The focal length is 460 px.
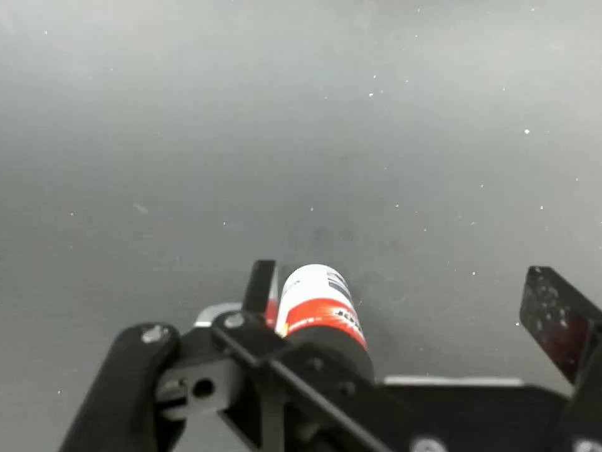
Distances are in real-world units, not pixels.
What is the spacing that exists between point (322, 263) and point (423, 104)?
14.3cm

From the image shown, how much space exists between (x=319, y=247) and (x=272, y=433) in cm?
26.2

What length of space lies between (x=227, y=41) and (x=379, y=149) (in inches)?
5.33

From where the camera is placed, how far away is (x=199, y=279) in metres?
0.364

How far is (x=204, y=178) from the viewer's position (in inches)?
13.82

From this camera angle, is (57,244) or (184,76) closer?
(184,76)

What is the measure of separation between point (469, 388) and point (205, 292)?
0.294m

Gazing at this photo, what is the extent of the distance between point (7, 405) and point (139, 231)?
0.608 feet

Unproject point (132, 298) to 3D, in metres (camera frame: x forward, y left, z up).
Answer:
(0.368, 0.133, -0.057)

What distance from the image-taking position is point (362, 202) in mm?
352

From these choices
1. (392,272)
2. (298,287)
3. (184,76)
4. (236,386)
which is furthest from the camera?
(392,272)

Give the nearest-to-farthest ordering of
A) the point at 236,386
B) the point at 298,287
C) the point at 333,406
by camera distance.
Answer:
1. the point at 333,406
2. the point at 236,386
3. the point at 298,287

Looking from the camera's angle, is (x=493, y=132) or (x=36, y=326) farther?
(x=36, y=326)

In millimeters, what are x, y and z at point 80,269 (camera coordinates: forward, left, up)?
(364, 171, -34)

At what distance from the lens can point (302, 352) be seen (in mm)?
95

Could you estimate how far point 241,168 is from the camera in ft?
1.146

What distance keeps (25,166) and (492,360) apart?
395 millimetres

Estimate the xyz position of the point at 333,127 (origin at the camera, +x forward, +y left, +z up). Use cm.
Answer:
(34.3, -2.5, 7.3)

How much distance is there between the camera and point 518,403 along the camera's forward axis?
8.9 centimetres

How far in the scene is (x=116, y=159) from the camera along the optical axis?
13.77 inches

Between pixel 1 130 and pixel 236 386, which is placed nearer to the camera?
pixel 236 386

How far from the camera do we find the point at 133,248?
1.184ft

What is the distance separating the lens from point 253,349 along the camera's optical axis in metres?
0.102
